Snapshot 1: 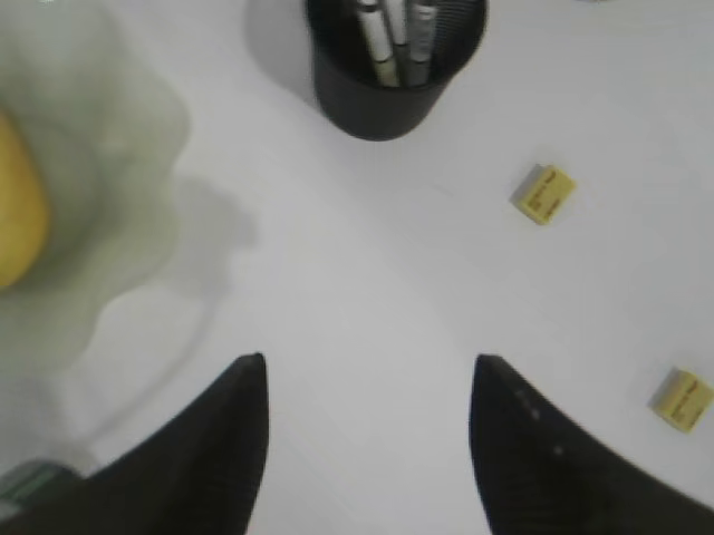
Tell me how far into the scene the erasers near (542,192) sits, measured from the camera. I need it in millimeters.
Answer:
339
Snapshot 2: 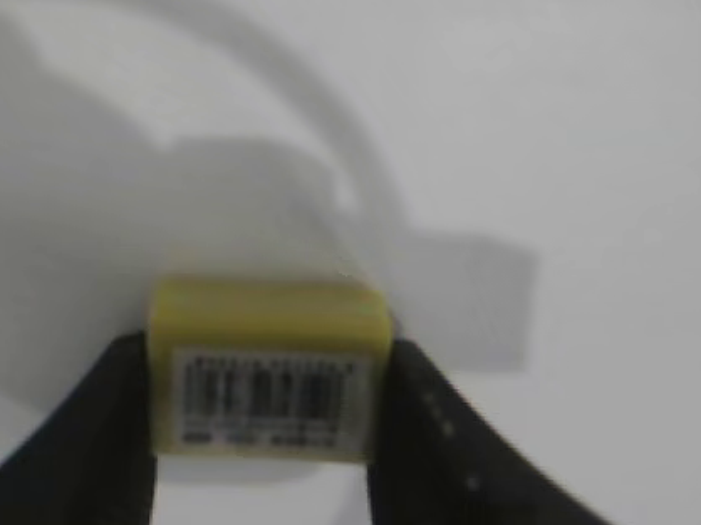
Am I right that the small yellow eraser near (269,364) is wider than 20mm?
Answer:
yes
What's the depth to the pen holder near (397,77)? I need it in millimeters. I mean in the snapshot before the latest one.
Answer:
305
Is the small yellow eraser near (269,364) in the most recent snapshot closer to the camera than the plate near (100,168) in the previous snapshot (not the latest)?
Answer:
yes
